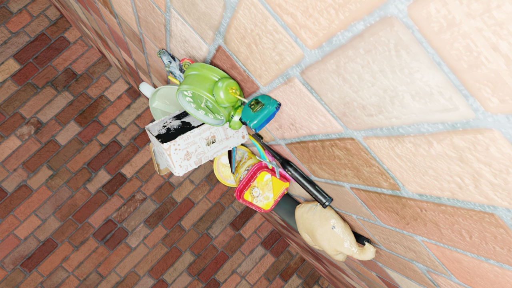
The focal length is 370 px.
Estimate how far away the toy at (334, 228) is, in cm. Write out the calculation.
Edges: (303, 202), (367, 260)
Real span across the line of sight ≈ 18.8 cm
Apparent span = √((367 - 303)² + (260 - 202)²) = 86 px
Distance from the camera = focal length × real span / apparent span = 370 × 18.8 / 86 = 80.9 cm
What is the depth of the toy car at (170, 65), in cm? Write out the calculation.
Edges: (161, 48), (181, 82)
Real span across the line of sight ≈ 8.8 cm
Apparent span = √((181 - 161)² + (82 - 48)²) = 39 px
Distance from the camera = focal length × real span / apparent span = 370 × 8.8 / 39 = 83.5 cm
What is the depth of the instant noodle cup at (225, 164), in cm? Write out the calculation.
Edges: (247, 147), (218, 180)
Real span across the line of sight ≈ 12.5 cm
Apparent span = √((247 - 218)² + (180 - 147)²) = 44 px
Distance from the camera = focal length × real span / apparent span = 370 × 12.5 / 44 = 105.1 cm
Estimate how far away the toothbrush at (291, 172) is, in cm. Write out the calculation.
Edges: (253, 134), (329, 204)
Real span across the line of sight ≈ 21.2 cm
Apparent span = √((329 - 253)² + (204 - 134)²) = 103 px
Distance from the camera = focal length × real span / apparent span = 370 × 21.2 / 103 = 76.2 cm
